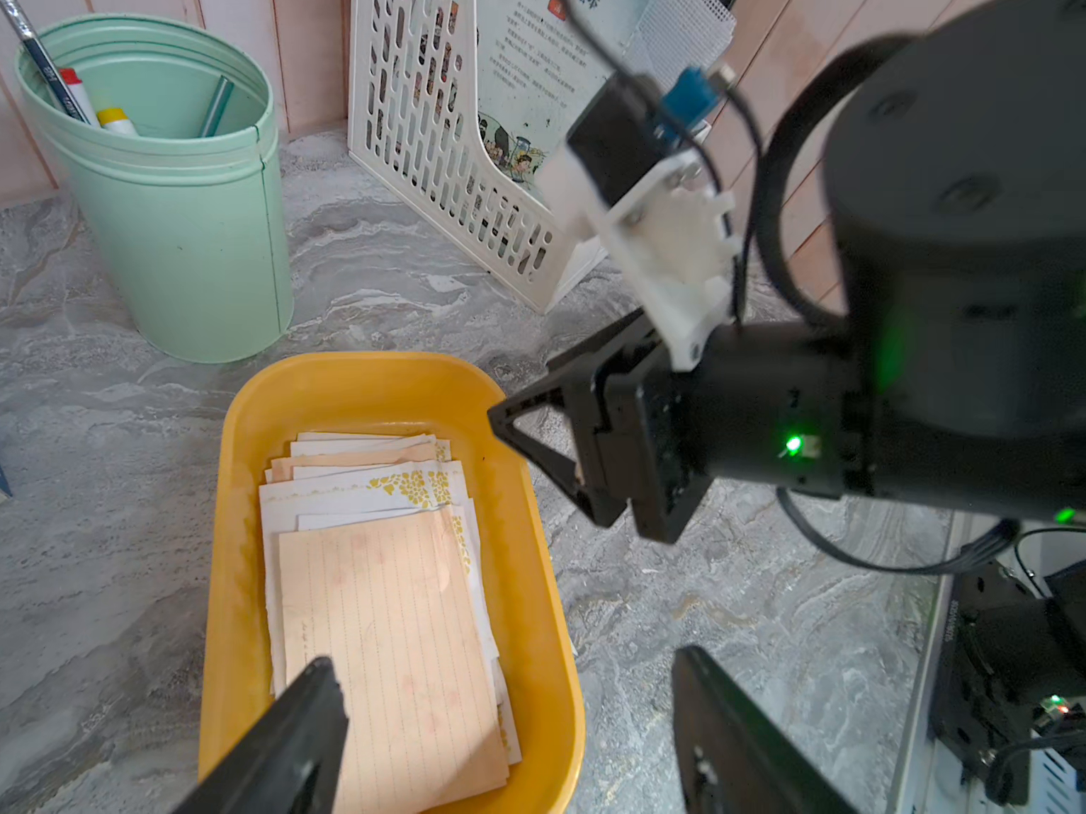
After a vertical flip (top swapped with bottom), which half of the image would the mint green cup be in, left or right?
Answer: left
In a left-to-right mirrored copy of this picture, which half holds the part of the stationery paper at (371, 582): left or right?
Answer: right
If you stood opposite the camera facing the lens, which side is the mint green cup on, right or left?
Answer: right
